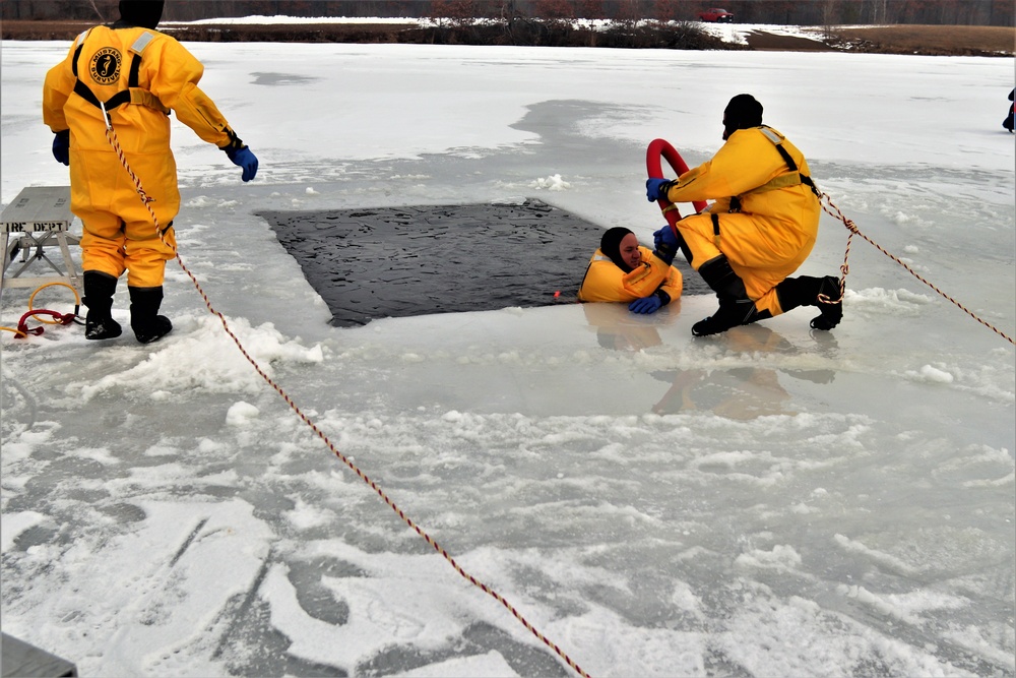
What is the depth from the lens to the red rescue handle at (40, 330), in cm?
389.6
